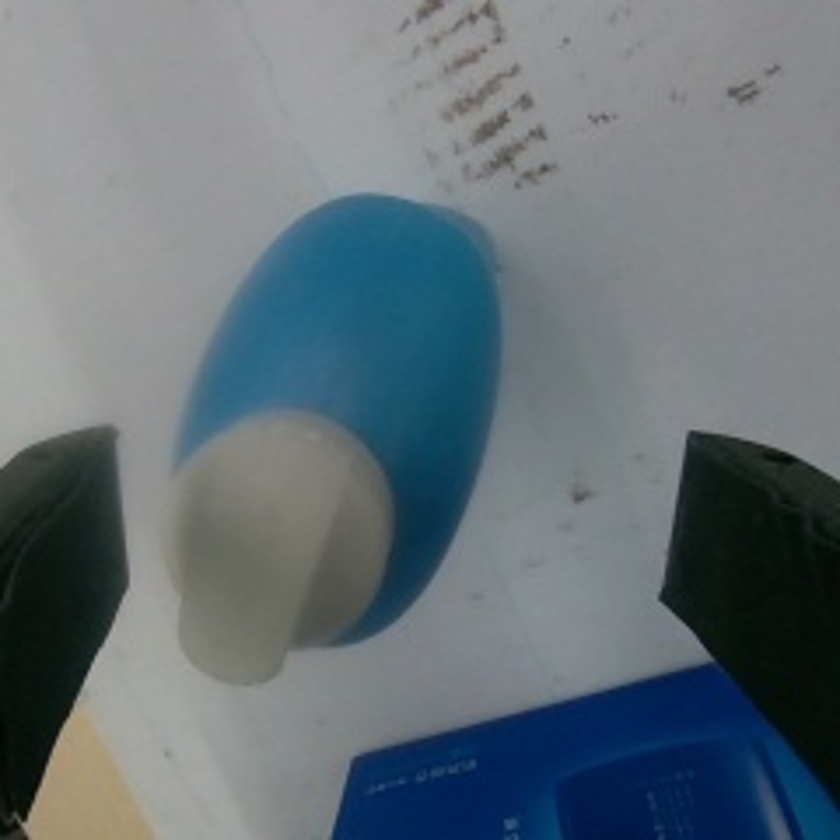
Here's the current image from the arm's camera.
Operator: Starting a slow downward pan at the top of the picture, which would a viewer see before the other: the white cap seen at column 278, row 530 or the blue spray bottle seen at column 348, row 379?
Robot: the blue spray bottle
Operator: Scrolling through this picture from its upper end, which of the blue spray bottle seen at column 348, row 379 or the white cap seen at column 278, row 530 do you come across first?
Robot: the blue spray bottle
